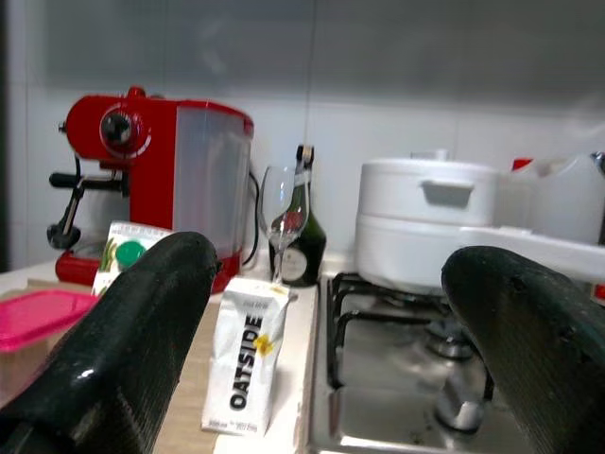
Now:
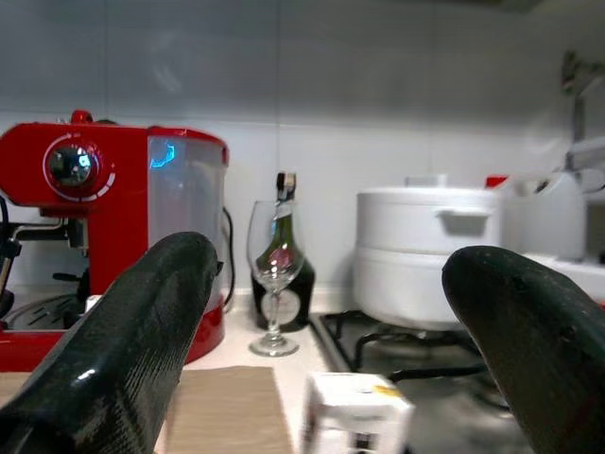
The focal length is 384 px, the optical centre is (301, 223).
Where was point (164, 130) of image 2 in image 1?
[191, 103]
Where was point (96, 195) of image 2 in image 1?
[136, 153]
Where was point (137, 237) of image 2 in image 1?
[167, 191]
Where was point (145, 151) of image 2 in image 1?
[175, 120]
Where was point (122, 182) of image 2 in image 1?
[156, 144]
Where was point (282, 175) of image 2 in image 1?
[301, 148]
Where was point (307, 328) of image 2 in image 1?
[314, 287]
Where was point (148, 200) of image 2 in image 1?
[175, 160]
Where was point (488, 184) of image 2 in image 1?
[514, 166]
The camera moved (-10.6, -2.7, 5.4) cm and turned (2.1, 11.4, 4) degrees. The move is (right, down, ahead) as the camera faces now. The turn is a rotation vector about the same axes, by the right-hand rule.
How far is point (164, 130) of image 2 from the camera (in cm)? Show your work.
Match in image 1: (191, 103)
Lens distortion: small
Without the rotation = (191, 103) rotated by (-2.1, -11.4, -4) degrees = (95, 120)
Shift in x = 95 - 164 = -69 px
Pixels from centre = 95 - 301 = -206 px
Depth = (focal length * move right - pixels from centre * move ahead) / shift = (384 * (-10.6) - (-206) * 5.4) / (-69) = (-4070.4 - (-1112.4)) / (-69) = -2958 / (-69) = 42.9 cm
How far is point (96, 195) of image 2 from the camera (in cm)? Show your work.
Match in image 1: (136, 153)
Lens distortion: small
Without the rotation = (136, 153) rotated by (-2.1, -11.4, -4) degrees = (32, 176)
Shift in x = 32 - 96 = -64 px
Pixels from centre = 32 - 301 = -269 px
Depth = (focal length * move right - pixels from centre * move ahead) / shift = (384 * (-10.6) - (-269) * 5.4) / (-64) = (-4070.4 - (-1452.6)) / (-64) = -2617.8 / (-64) = 40.9 cm
